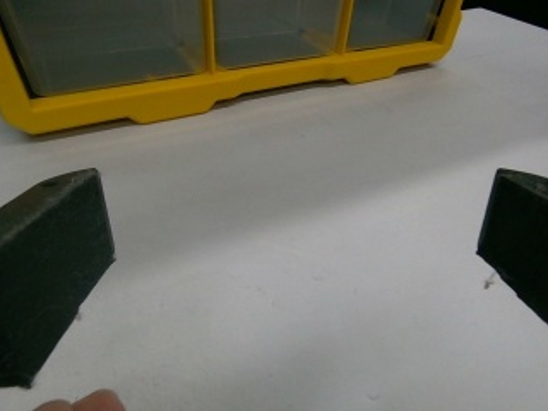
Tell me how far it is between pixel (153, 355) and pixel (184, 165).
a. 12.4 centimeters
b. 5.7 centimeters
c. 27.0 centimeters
a
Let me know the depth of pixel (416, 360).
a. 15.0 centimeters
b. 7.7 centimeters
a
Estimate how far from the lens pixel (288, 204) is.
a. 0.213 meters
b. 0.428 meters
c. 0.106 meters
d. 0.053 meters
a
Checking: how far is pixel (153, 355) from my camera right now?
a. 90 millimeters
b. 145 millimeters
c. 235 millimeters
b
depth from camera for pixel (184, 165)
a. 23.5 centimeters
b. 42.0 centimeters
a
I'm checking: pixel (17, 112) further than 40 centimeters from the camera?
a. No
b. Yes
a
